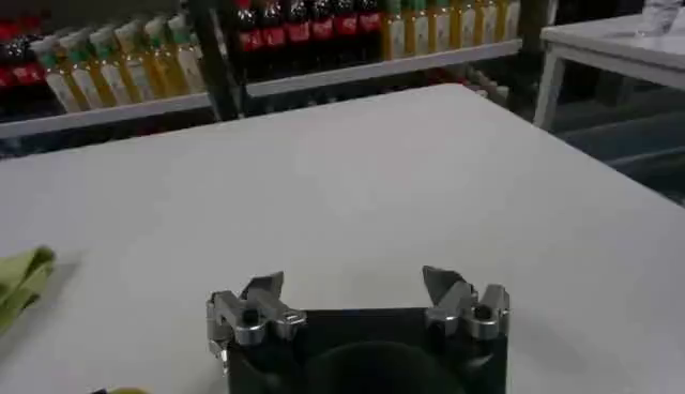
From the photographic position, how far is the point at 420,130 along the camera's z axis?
51.5 centimetres

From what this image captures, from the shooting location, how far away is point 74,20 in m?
1.158

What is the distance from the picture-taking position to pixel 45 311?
11.49 inches

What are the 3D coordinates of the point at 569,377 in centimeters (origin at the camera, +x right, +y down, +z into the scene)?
(13.1, 10.2, 20.6)

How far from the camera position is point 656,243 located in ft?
0.938

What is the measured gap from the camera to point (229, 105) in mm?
987

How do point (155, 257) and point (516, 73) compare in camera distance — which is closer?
point (155, 257)

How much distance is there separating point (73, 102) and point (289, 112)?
2.633ft

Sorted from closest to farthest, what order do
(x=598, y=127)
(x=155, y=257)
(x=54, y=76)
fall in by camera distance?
(x=155, y=257)
(x=54, y=76)
(x=598, y=127)

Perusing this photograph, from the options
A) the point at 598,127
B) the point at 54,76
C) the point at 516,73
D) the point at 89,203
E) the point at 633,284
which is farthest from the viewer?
the point at 598,127

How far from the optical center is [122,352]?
9.85 inches

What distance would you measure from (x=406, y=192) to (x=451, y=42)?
0.913 meters

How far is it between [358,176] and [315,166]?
63 mm

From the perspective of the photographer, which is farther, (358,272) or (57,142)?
(57,142)

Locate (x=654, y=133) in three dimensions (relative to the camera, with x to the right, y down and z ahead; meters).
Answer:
(1.757, -0.402, 2.003)

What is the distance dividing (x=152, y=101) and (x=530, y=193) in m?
1.049

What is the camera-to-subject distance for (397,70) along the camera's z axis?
1.097m

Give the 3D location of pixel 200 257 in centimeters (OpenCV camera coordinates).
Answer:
(-13.7, 5.0, 33.0)

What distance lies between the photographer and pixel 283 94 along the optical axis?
47.75 inches

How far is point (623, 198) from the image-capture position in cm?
34.0

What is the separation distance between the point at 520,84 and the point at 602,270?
111.4cm

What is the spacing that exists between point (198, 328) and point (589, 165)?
0.427m

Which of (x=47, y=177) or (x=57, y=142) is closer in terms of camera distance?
(x=47, y=177)
